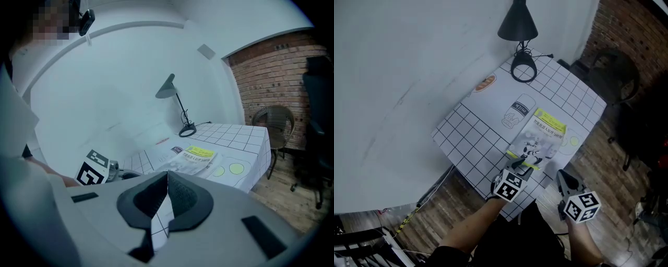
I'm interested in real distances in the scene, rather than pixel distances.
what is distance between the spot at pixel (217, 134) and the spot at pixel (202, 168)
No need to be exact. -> 26 cm.
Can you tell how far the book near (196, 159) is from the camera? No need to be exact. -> 30 cm.
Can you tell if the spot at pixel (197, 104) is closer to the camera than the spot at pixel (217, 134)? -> No.
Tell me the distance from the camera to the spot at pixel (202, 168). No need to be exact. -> 25 cm.
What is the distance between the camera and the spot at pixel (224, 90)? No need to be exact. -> 90 cm.
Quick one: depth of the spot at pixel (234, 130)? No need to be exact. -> 38 cm.
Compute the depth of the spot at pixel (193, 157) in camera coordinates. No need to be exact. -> 32 cm.
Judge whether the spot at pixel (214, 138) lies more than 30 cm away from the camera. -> Yes.
